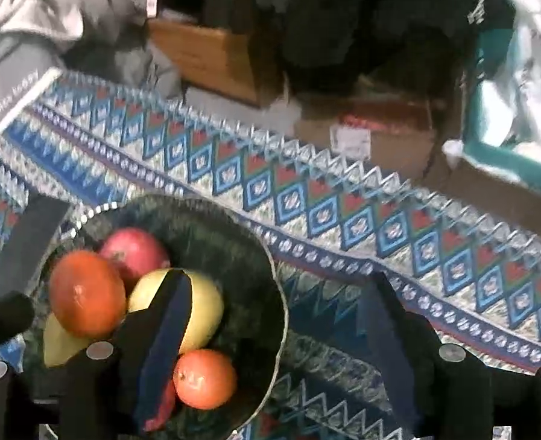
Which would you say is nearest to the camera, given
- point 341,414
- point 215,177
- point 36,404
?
point 36,404

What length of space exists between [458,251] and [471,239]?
0.67 inches

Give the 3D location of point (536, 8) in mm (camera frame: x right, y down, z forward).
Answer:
(312, -238, 297)

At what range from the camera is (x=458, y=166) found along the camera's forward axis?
0.44m

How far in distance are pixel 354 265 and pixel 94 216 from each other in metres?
0.25

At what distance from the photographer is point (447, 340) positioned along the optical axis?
272mm

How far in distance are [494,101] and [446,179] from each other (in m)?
0.14

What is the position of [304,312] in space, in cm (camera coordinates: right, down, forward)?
(2.8, 7.6, 29.8)

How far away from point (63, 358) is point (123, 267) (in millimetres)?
95

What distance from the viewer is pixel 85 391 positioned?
68 millimetres

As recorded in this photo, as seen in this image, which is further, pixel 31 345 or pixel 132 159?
pixel 132 159

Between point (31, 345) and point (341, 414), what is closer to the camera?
point (341, 414)

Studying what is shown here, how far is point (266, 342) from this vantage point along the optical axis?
0.882ft

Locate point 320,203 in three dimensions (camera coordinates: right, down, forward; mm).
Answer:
(47, -16, 352)

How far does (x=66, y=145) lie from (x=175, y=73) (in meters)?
0.55

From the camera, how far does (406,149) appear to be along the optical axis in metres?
0.65

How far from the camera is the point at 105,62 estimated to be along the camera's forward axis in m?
0.77

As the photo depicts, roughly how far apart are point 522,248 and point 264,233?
246mm

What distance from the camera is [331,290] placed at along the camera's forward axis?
0.983 feet

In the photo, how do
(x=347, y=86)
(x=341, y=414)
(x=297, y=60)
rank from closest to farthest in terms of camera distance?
(x=341, y=414) < (x=297, y=60) < (x=347, y=86)

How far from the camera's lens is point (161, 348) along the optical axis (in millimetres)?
92

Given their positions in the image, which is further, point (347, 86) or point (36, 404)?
point (347, 86)

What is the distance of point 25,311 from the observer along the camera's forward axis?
12.4 centimetres
